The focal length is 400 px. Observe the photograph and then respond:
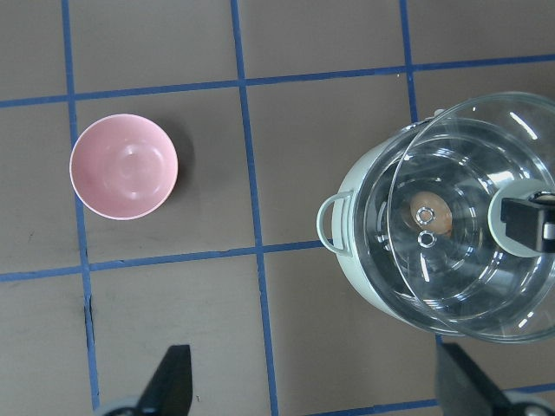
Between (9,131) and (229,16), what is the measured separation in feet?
1.148

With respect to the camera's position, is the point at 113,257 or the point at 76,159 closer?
the point at 76,159

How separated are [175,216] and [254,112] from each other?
0.185 meters

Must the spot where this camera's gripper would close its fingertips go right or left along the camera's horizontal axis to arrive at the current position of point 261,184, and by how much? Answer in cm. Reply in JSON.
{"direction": "left", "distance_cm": 4.0}

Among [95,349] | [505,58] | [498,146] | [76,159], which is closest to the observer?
[498,146]

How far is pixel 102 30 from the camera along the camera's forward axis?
0.570 m

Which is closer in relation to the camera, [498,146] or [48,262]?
[498,146]

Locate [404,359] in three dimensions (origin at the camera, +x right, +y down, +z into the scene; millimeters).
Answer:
(173, 214, 563)

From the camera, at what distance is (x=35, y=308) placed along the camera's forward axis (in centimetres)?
54.7

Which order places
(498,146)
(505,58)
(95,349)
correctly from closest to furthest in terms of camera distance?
(498,146), (95,349), (505,58)

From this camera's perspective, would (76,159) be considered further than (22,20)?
No

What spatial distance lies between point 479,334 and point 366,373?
0.190m

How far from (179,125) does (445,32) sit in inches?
16.18

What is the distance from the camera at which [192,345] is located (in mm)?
553

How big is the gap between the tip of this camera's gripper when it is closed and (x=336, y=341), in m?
0.426

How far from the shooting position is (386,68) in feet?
1.915

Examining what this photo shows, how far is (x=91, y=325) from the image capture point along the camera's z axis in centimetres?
54.9

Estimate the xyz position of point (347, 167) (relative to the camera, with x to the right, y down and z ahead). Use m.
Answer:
(0.094, -0.057, 0.574)

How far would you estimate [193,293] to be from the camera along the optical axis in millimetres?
557

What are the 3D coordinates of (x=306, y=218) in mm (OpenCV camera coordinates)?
(36, 16, 568)

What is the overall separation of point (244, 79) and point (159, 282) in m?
0.311

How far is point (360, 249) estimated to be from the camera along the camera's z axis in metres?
0.435

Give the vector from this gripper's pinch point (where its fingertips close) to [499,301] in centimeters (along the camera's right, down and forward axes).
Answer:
(23.7, 4.9, 29.8)

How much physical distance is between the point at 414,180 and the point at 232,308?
30.0 cm

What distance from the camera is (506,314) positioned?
0.443 m

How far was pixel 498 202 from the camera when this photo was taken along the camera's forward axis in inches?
13.46

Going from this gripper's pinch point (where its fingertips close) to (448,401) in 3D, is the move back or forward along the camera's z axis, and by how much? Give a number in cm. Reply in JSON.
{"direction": "back", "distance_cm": 2.6}
